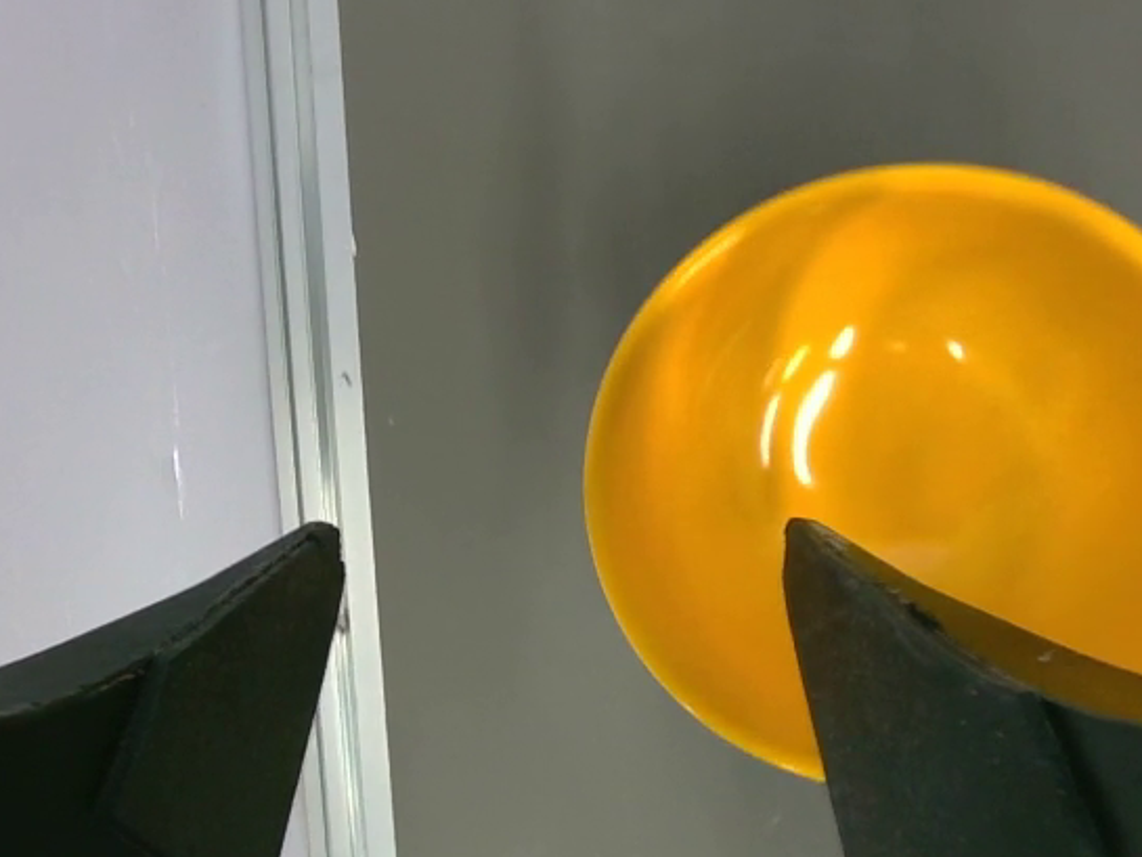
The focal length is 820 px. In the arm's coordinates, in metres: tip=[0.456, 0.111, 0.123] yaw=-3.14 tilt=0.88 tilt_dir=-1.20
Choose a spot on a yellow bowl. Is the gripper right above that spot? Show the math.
Yellow bowl: pixel (946, 361)
Where the gripper would land: (570, 535)
Gap right in the image ~ 0.064 m
Gap up in the image ~ 0.033 m
Image right, in the arm's axes = (cos(yaw), sin(yaw)) = (cos(-3.14), sin(-3.14)) = (-1.000, -0.002)
Image up, in the arm's axes = (-sin(yaw), cos(yaw)) = (0.002, -1.000)
Move = gap right * image right + gap up * image up = 0.064 * (-1.000, -0.002) + 0.033 * (0.002, -1.000) = (-0.064, -0.033) m
Target = tip + move = (0.456, 0.111) + (-0.064, -0.033) = (0.392, 0.078) m
Length of the move = sqrt((-0.064)**2 + (-0.033)**2) = 0.072 m
Lined up (within 0.02 m)? 0.072 >= 0.02, so no
